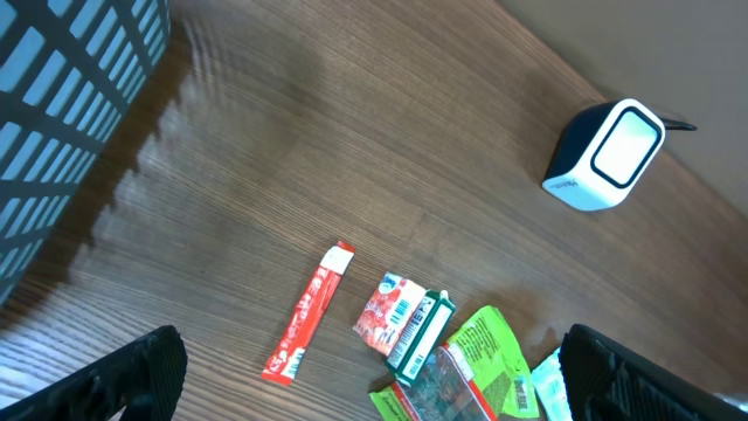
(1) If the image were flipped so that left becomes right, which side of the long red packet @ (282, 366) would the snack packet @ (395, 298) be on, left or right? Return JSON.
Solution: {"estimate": "left"}
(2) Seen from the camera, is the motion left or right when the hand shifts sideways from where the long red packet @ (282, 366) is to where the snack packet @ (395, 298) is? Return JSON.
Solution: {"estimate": "right"}
